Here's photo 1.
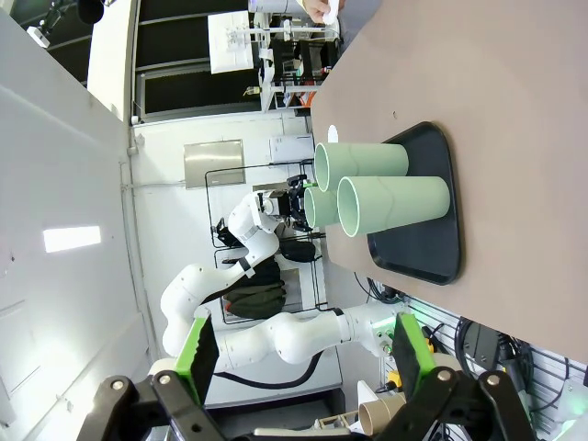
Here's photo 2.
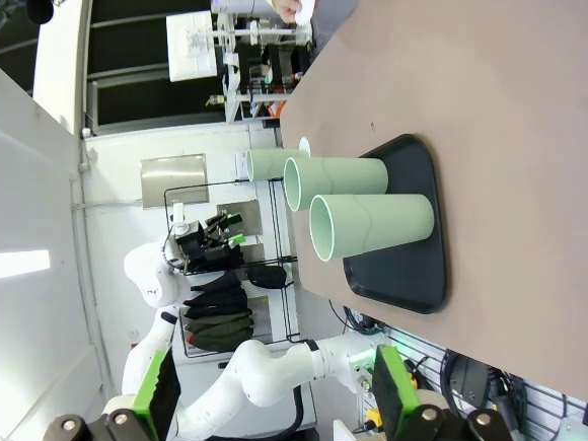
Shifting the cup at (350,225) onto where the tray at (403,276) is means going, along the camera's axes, 12.4 cm right, 6.9 cm down and 14.0 cm forward.
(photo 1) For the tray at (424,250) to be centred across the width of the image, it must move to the left.
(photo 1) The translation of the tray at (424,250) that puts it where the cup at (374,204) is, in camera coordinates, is 12.5 cm left, 6.9 cm up and 13.5 cm back.
